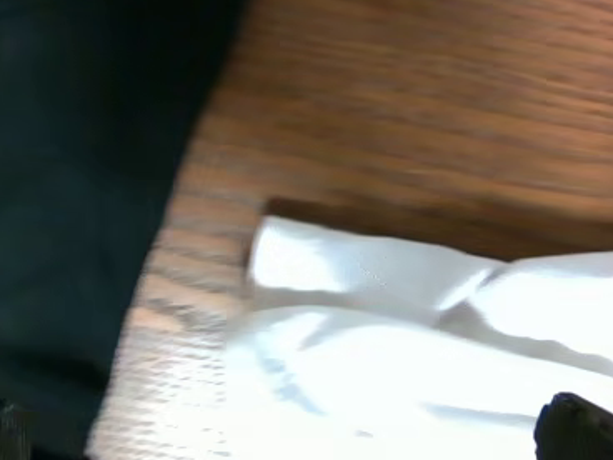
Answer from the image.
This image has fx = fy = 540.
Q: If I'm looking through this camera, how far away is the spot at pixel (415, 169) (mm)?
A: Roughly 195 millimetres from the viewpoint.
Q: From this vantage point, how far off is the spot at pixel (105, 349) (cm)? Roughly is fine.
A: Around 19 centimetres.
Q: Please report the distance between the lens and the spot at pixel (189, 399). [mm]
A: About 200 millimetres.
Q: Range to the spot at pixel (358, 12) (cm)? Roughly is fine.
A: I'd say 18 centimetres.
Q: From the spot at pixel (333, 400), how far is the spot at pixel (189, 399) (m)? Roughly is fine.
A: Somewhere around 0.05 metres.
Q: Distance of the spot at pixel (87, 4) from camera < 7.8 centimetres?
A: no
